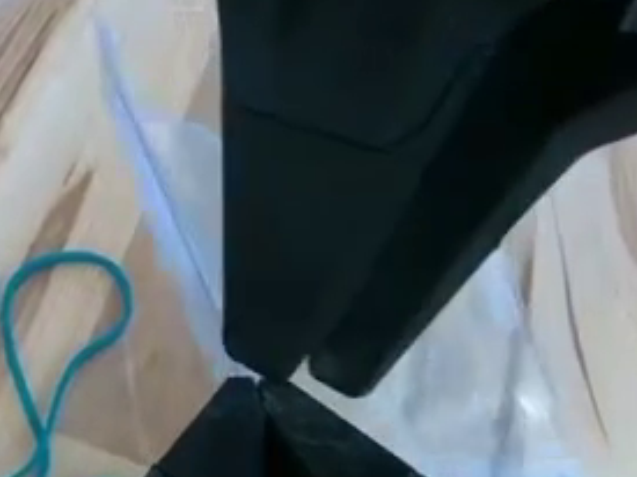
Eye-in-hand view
Q: How far from the camera would you say the spot at (605, 100) is? Measure in centimetres.
A: 12.9 cm
Q: depth from camera for the spot at (550, 413)
Measure in centimetres.
A: 24.3 cm
Q: If you stretched a string from the spot at (550, 413) straight to the spot at (144, 153), how long would it be? Measure in centimetres.
A: 14.9 cm
